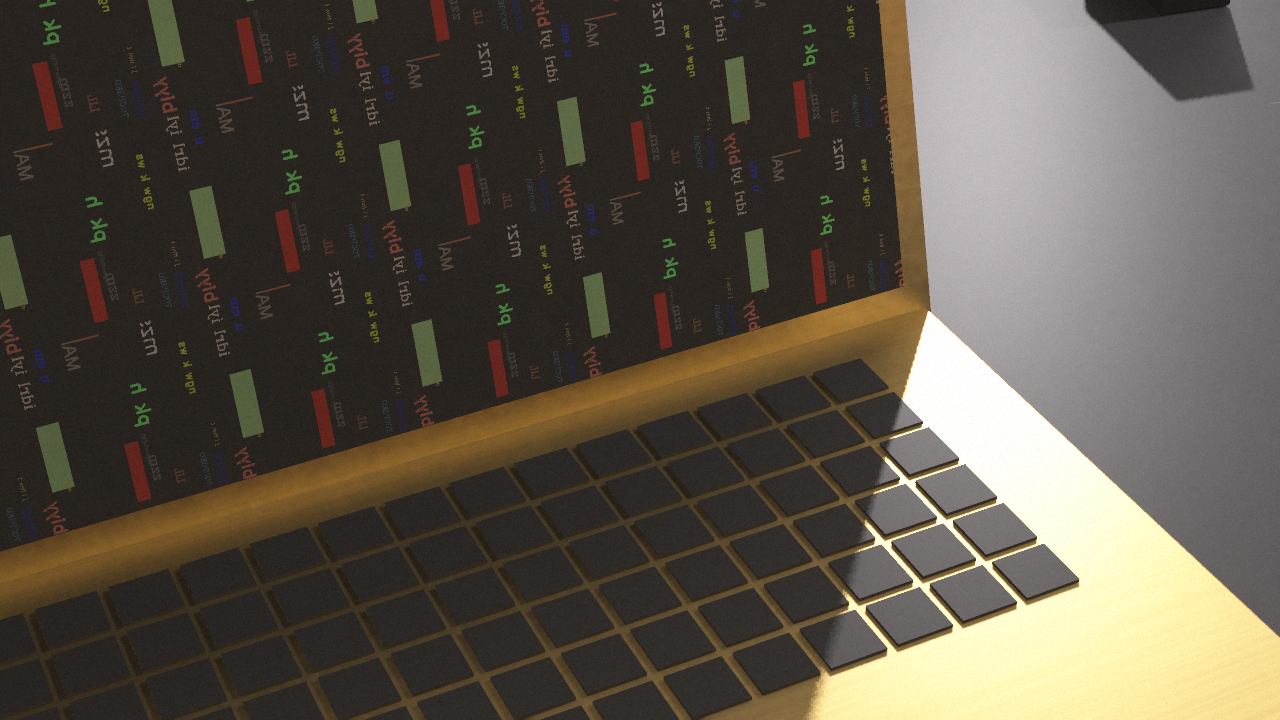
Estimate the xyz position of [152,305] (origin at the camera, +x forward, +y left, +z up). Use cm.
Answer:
(55.2, 12.6, 1.4)

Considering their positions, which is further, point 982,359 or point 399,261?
point 982,359

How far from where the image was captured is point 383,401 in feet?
1.926

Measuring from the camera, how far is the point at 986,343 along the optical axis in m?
0.658

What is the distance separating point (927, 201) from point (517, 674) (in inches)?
10.79

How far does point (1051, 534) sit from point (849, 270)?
11.3cm

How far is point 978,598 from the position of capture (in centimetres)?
54.3

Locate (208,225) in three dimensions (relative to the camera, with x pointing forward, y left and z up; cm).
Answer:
(55.2, 11.1, 3.5)

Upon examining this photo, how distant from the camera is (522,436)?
0.604m

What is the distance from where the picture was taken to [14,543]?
55.6cm

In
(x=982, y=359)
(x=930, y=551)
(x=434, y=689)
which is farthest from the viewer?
(x=982, y=359)

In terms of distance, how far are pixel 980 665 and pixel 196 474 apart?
0.212 m

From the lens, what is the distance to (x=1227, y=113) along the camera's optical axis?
2.536 ft

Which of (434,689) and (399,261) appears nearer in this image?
(434,689)

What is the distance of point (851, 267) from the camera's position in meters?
0.637

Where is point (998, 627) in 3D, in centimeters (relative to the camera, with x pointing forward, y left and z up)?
(53.5, -9.0, -6.7)

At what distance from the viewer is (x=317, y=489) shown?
0.587 meters

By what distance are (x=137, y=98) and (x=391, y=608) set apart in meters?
0.143

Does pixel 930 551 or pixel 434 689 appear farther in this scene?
pixel 930 551

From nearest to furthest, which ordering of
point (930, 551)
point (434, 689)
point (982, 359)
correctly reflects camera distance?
point (434, 689) → point (930, 551) → point (982, 359)

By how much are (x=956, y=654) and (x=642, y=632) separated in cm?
7.8

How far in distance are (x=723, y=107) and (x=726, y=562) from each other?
0.436ft

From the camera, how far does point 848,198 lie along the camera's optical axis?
630 millimetres
